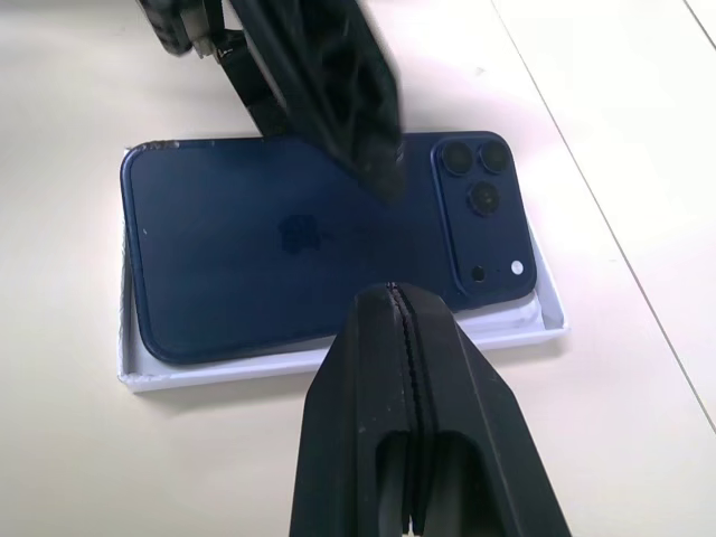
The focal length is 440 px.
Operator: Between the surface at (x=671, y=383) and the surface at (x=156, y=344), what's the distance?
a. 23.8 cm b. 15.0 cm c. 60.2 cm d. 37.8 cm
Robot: a. 23.8 cm
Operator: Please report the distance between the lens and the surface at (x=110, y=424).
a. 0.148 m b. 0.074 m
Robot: a. 0.148 m
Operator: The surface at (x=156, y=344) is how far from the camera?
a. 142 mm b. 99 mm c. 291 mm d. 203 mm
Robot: a. 142 mm
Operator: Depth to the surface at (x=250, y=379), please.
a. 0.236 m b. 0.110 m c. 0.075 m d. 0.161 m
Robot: d. 0.161 m
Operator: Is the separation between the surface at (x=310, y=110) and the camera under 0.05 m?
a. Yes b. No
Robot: b. No
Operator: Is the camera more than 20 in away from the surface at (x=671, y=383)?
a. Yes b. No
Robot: b. No
